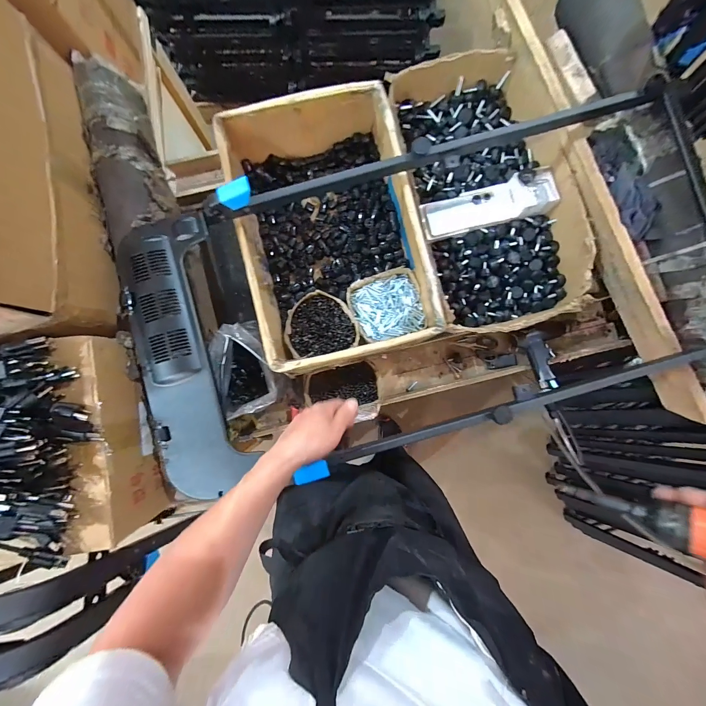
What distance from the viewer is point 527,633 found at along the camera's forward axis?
308 mm

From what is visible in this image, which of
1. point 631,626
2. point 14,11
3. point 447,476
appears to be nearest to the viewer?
point 14,11

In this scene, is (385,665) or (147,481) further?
(147,481)

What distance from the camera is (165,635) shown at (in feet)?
0.986

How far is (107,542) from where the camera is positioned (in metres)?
0.477

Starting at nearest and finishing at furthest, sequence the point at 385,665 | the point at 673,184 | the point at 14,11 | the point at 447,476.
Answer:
the point at 385,665 < the point at 14,11 < the point at 673,184 < the point at 447,476

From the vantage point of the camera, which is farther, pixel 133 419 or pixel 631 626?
pixel 631 626

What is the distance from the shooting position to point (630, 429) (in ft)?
3.922

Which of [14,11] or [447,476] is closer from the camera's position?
[14,11]

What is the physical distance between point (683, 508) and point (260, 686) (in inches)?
15.47

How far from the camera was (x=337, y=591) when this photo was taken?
31.9 centimetres

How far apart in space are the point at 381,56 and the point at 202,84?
764mm

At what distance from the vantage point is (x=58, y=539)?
465 millimetres

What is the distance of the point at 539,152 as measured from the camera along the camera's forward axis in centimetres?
69.8

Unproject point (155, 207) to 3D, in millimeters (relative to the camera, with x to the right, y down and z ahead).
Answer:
(-381, -281, 586)

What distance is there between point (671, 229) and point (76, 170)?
3.753 feet

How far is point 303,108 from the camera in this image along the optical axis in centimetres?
63.3

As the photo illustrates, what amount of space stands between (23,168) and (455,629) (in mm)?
805

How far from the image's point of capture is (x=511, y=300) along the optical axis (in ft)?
2.335

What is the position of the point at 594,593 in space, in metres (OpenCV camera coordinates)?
(0.992, 0.989, 1.249)

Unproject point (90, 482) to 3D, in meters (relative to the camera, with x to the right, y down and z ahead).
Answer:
(-0.415, 0.204, 0.481)

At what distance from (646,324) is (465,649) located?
2.333 ft

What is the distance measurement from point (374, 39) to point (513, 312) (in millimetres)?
1221
